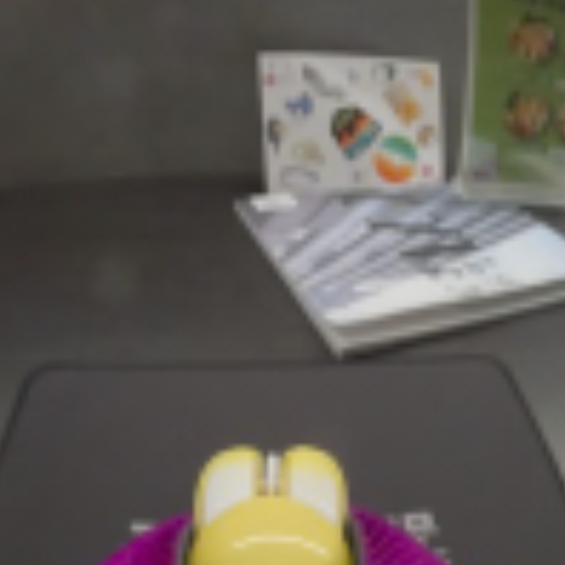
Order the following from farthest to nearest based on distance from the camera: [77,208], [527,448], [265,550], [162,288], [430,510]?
1. [77,208]
2. [162,288]
3. [527,448]
4. [430,510]
5. [265,550]

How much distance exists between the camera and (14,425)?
245 millimetres

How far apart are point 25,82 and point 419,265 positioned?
1.572 ft

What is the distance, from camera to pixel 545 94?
1.531 ft

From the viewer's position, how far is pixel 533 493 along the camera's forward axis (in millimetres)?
217

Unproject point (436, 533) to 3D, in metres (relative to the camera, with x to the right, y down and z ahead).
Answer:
(0.072, 0.113, 0.201)

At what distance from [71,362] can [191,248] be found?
6.37 inches

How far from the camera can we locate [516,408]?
10.63 inches

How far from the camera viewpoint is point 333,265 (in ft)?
1.265

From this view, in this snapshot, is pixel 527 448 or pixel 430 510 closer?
pixel 430 510

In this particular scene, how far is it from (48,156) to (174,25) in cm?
21.9

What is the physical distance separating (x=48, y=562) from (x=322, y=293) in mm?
246

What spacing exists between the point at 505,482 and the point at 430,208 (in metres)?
0.321

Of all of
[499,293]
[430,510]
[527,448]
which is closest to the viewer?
[430,510]

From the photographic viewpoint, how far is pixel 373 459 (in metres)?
0.239

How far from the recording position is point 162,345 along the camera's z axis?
0.313m

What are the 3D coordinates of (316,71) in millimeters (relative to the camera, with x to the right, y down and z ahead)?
(37, -222, 491)

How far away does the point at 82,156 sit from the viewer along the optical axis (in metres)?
0.555

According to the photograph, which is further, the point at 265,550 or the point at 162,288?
the point at 162,288

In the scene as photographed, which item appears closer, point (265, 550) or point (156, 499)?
point (265, 550)

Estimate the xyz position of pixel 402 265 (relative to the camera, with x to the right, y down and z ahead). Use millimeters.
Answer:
(95, -15, 390)

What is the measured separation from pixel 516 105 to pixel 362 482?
439 millimetres

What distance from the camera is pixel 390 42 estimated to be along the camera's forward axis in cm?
51.0
